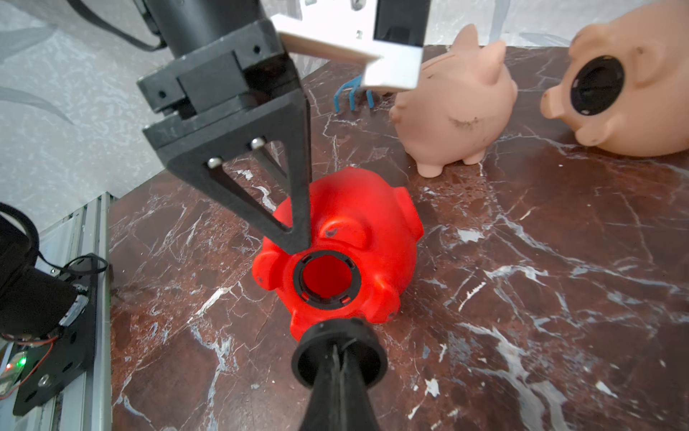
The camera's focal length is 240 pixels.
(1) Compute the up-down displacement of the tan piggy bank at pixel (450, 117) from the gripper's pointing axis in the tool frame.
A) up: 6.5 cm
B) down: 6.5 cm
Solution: A
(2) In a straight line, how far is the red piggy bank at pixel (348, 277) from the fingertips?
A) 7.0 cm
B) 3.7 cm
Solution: A
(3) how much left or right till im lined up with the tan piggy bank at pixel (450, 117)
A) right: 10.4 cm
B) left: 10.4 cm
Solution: A
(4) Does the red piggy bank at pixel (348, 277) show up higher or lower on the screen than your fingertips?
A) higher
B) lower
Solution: A
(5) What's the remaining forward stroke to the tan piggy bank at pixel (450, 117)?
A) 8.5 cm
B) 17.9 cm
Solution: B
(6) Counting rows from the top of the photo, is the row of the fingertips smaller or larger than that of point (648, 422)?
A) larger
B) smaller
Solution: B
